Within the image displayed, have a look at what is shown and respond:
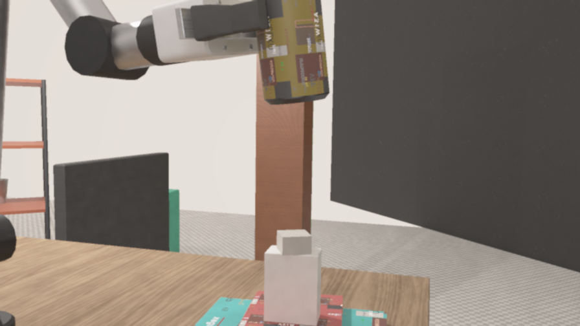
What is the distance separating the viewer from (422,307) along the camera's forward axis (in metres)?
0.737

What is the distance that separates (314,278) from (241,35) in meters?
0.312

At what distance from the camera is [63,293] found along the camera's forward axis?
773mm

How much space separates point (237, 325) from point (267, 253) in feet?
0.350

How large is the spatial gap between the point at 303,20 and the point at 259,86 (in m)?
1.536

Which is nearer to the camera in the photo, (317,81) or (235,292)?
(317,81)

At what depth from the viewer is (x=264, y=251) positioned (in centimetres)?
192.8

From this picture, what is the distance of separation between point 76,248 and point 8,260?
130mm

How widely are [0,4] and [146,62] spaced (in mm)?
198

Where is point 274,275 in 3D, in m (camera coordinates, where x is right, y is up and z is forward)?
(-0.019, -0.137, 0.598)

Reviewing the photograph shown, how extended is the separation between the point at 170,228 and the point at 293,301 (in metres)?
2.054

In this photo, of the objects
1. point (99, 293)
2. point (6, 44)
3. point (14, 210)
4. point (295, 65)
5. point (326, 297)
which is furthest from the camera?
point (14, 210)

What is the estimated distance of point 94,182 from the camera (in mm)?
1466

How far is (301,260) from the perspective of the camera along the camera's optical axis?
58.9 cm

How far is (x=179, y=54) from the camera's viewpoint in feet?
1.324

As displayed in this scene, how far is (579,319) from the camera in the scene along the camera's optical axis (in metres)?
2.465

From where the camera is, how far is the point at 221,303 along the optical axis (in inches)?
27.39

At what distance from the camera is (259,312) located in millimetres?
633

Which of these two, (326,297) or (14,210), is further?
(14,210)

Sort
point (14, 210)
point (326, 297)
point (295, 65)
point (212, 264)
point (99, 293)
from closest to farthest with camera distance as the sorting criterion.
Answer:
point (295, 65) → point (326, 297) → point (99, 293) → point (212, 264) → point (14, 210)

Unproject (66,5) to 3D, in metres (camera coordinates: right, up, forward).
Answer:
(-0.223, 0.158, 0.488)

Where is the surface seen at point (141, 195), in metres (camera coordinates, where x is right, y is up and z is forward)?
(-0.519, -0.112, 1.706)

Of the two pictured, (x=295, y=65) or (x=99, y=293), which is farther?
(x=99, y=293)
